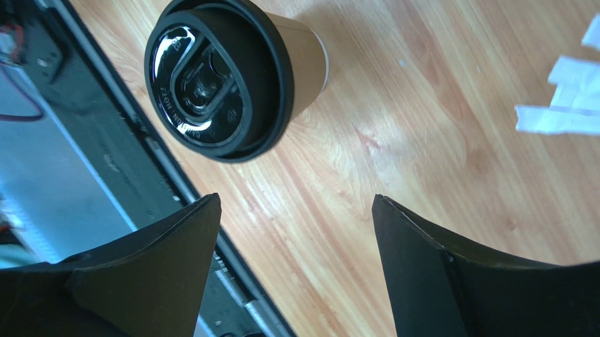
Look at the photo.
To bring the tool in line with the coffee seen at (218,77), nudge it left.
